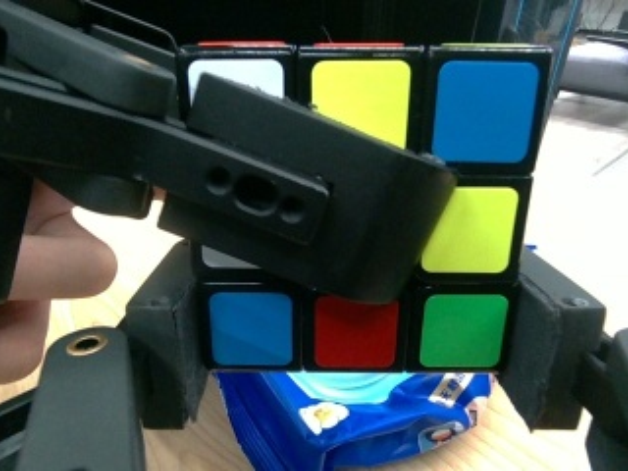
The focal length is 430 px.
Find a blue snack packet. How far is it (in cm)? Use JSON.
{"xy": [316, 420], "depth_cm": 15.8}
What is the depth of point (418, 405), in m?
0.177
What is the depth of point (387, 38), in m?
1.343
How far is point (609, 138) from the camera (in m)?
2.579
